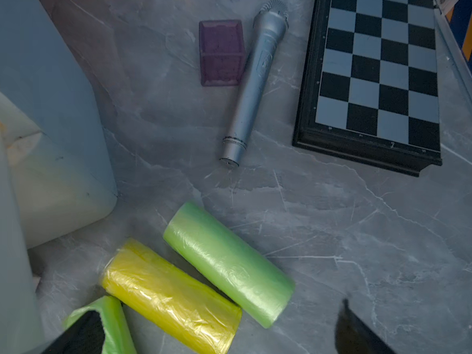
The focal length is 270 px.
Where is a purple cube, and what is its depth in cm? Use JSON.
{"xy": [221, 52], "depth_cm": 32.8}
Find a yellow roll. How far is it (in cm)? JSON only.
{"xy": [173, 298], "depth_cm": 24.2}
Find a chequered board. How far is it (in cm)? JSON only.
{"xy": [377, 58], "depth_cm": 34.6}
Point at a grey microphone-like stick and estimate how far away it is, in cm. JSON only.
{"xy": [255, 78], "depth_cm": 33.9}
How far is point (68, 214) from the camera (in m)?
0.262
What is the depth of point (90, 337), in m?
0.089
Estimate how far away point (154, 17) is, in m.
0.416
